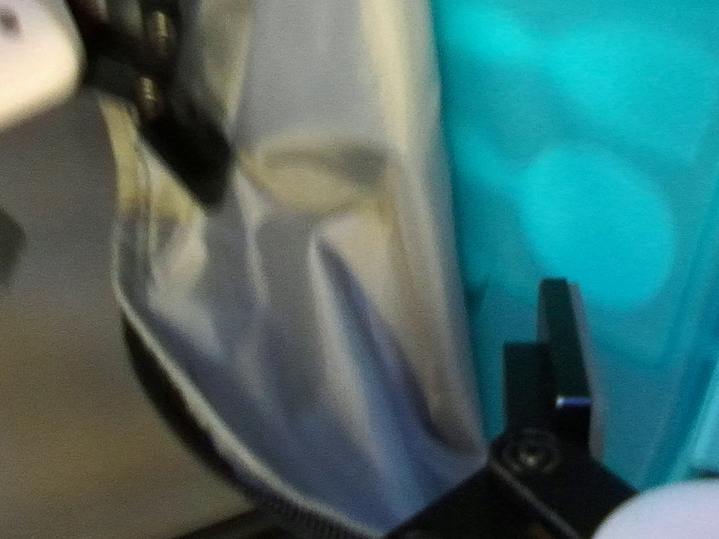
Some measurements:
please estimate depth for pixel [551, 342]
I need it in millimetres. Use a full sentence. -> The distance between the lens and pixel [551, 342] is 120 mm.
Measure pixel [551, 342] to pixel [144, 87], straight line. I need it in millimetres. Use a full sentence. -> In the real scene, pixel [551, 342] and pixel [144, 87] are separated by 180 mm, point to point.
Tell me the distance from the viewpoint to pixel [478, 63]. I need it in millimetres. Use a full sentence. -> The picture puts pixel [478, 63] at a depth of 211 mm.
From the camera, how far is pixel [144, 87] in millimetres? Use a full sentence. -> Pixel [144, 87] has a depth from the camera of 256 mm.
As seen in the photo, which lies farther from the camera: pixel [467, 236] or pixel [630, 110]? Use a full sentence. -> Comparing pixel [467, 236] with pixel [630, 110], the object at greater depth is pixel [467, 236].
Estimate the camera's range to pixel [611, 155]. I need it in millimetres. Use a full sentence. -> The range from the camera to pixel [611, 155] is 181 mm.
